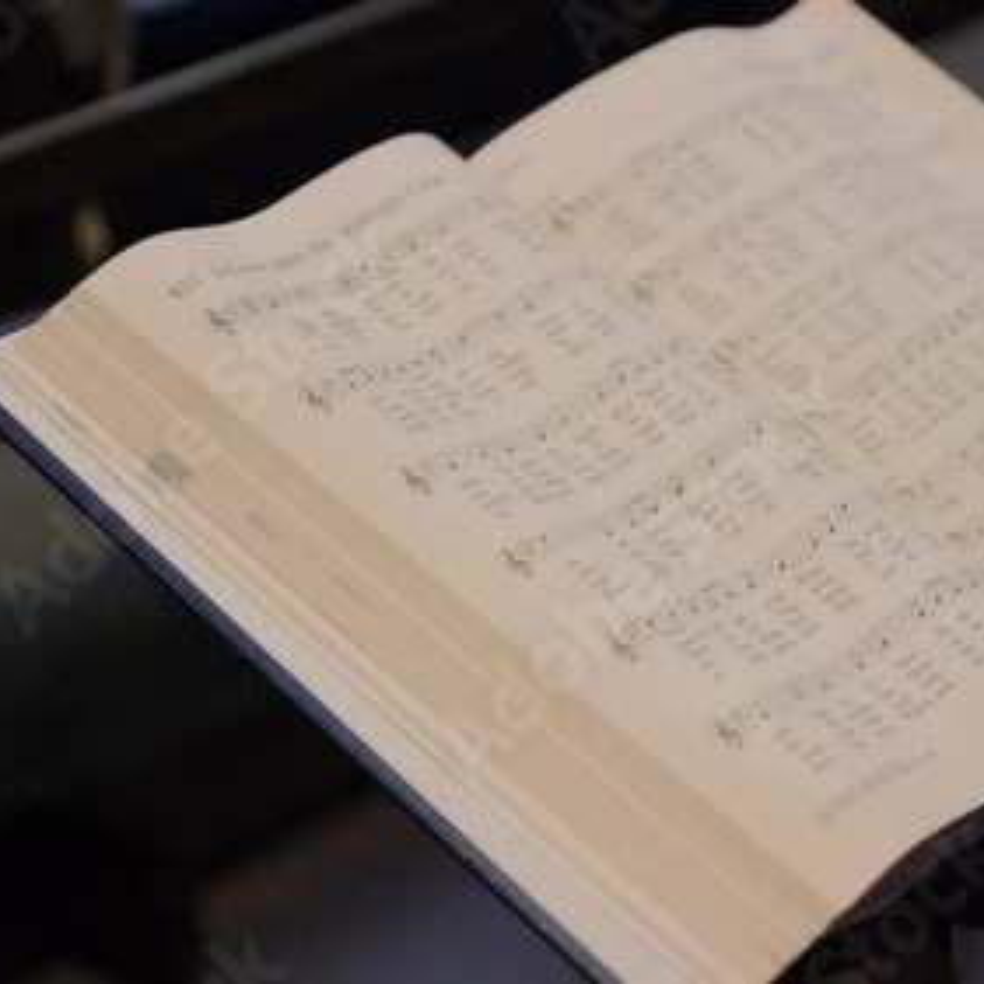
measured depth of point x=379, y=421: 0.70 m
measured depth of the book page seen at x=569, y=548: 0.68 m
measured depth of point x=943, y=558: 0.70 m
measured depth of point x=516, y=621: 0.67 m
